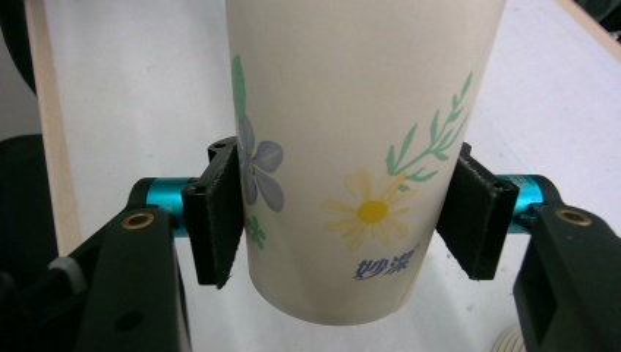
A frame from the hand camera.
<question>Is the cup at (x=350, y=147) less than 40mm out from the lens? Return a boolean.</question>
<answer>false</answer>
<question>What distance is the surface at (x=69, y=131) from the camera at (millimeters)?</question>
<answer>203mm</answer>
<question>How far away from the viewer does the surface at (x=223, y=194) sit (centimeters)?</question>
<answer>8.2cm</answer>
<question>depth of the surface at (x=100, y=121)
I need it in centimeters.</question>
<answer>20.9cm</answer>
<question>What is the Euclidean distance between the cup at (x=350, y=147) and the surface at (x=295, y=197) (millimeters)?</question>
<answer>18mm</answer>
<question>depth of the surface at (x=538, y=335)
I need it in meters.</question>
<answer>0.064m</answer>
